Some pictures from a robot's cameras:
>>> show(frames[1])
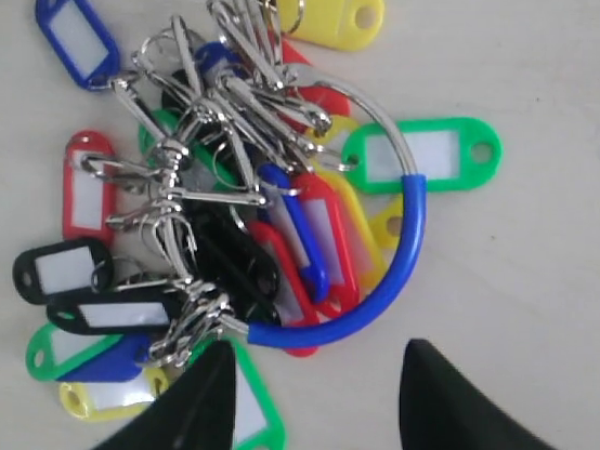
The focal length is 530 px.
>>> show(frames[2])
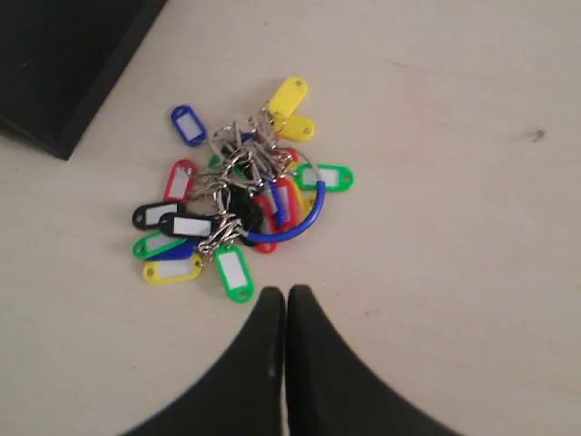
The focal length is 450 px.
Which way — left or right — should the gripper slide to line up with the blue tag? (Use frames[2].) Left
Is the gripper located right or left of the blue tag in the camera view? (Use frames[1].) Right
